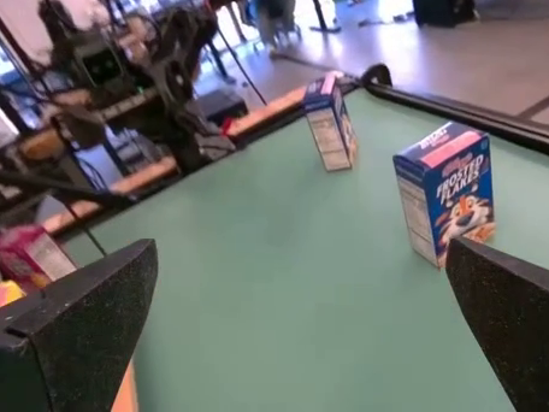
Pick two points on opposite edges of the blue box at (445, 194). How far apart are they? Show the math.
Real span ≈ 8.3 cm
Endpoints: (403, 203), (491, 186)
Span in pixels = √((491 - 403)² + (203 - 186)²) = 90 px
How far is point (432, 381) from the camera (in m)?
0.308
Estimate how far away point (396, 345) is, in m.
0.339
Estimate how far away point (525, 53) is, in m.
2.389
